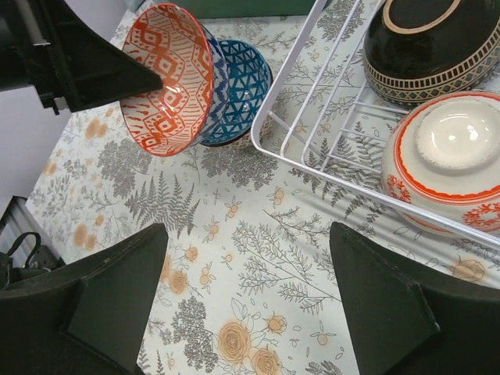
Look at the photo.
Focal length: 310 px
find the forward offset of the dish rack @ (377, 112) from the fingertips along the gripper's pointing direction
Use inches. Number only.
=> 7.0
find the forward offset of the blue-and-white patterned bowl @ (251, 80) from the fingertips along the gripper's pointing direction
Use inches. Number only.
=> 9.8
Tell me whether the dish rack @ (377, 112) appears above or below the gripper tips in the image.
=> Above.
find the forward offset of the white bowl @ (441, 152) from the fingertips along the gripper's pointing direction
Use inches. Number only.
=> 2.5
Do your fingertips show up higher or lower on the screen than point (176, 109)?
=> Lower.
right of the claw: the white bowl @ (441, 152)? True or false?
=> True.
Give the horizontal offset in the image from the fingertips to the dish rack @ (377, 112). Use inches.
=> 5.1 right
